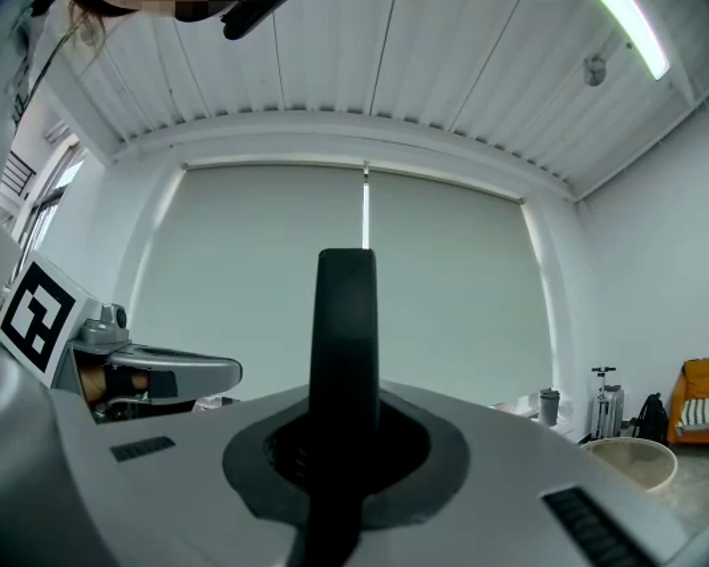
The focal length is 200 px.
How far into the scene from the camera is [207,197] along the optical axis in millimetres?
1183

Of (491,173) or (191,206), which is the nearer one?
(191,206)

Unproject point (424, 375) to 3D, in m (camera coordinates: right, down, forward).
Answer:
(0.425, 0.561, 1.128)

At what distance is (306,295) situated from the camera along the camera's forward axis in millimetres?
1129

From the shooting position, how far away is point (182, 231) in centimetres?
109.4

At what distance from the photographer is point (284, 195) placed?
4.172 ft

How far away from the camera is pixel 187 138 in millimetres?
1103

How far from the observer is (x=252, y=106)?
3.639 feet

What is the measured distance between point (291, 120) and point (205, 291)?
134.4cm

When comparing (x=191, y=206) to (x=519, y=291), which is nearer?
(x=191, y=206)

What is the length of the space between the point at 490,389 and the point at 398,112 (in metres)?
2.20

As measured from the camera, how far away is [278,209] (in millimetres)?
1237

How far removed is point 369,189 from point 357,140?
417mm

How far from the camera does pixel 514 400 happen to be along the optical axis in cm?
114.6

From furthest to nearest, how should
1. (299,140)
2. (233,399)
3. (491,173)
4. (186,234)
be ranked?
(491,173) → (299,140) → (186,234) → (233,399)

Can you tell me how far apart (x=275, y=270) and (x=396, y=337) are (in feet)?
2.71

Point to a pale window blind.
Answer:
(454, 295)

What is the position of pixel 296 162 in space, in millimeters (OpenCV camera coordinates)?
(-439, -917, 1338)
